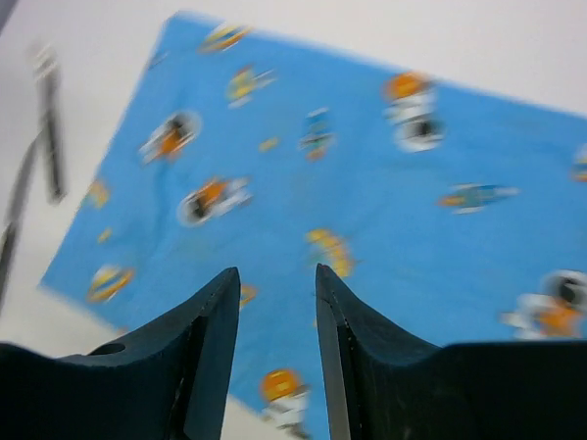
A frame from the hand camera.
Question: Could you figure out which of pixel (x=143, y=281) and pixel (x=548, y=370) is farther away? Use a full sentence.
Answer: Of pixel (x=143, y=281) and pixel (x=548, y=370), the camera is farther from pixel (x=143, y=281).

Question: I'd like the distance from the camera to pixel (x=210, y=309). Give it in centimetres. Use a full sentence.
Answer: The depth of pixel (x=210, y=309) is 9.8 centimetres.

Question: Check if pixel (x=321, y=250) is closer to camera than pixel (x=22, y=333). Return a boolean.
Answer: True

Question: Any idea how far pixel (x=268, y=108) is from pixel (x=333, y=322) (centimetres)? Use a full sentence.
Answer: From pixel (x=268, y=108) to pixel (x=333, y=322) it is 34.7 centimetres.

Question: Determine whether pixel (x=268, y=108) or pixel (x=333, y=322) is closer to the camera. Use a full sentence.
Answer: Measured from the camera, the closer of pixel (x=268, y=108) and pixel (x=333, y=322) is pixel (x=333, y=322).

